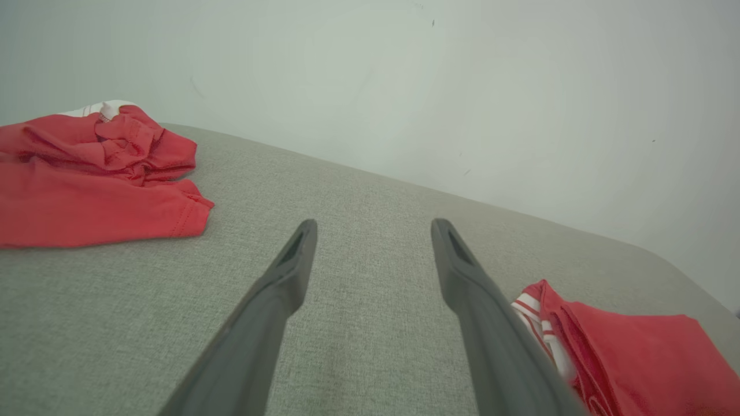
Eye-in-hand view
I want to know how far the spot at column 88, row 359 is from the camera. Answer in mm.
144 mm from the camera.
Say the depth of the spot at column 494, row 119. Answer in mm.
579 mm, roughly.
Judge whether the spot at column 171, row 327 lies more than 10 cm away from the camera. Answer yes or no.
yes
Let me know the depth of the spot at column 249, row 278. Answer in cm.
Roughly 21.1 cm.
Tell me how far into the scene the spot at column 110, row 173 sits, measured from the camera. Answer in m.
About 0.224 m.
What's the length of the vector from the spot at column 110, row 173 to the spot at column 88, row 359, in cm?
It's about 15.4 cm.
